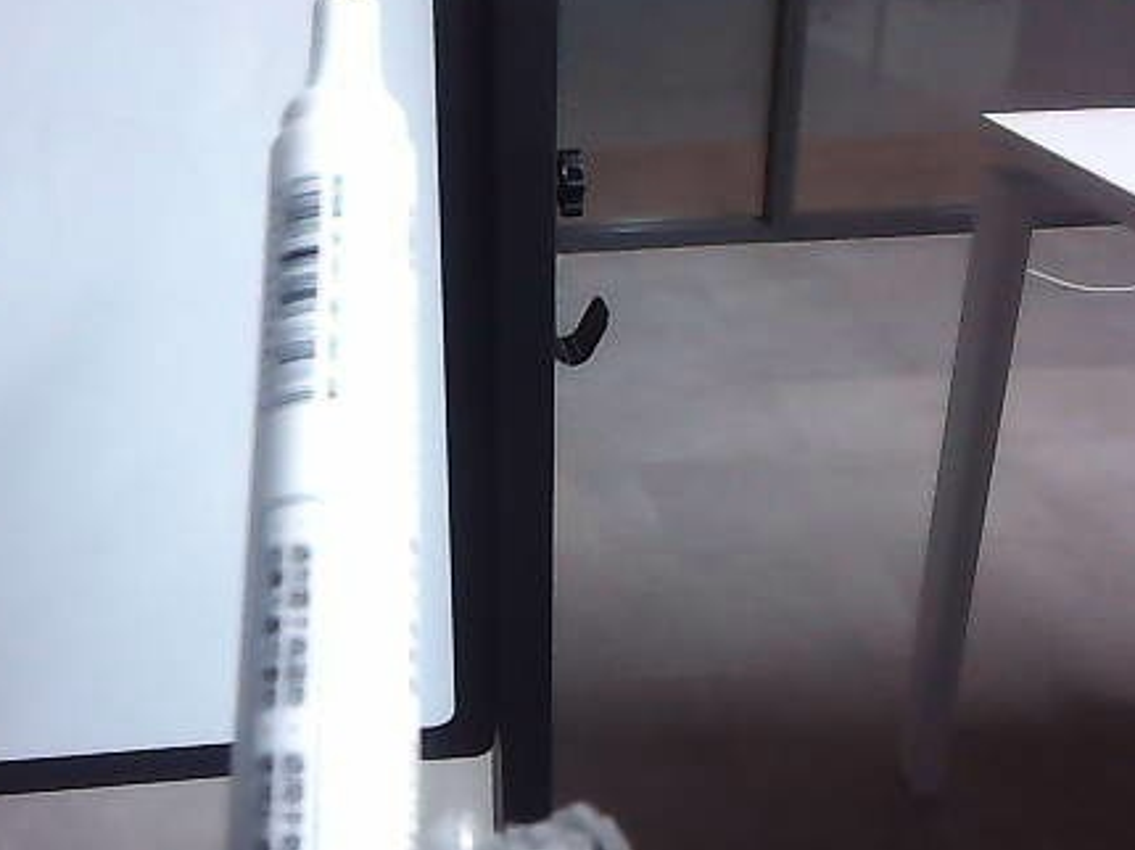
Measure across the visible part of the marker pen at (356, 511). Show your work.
Physical span ≈ 1.4 cm
Opposite edges: (250, 505), (416, 515)
Span in the image = √((416 - 250)² + (515 - 505)²) = 166 px
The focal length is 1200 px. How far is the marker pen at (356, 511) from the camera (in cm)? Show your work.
Distance = focal length · physical span / span in the image = 1200 · 1.4 / 166 = 10.1 cm
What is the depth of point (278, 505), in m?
0.101
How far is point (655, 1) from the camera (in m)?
2.944
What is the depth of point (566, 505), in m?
2.019
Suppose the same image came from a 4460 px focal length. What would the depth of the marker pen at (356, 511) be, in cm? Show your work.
Distance = focal length · physical span / span in the image = 4460 · 1.4 / 166 = 37.6 cm
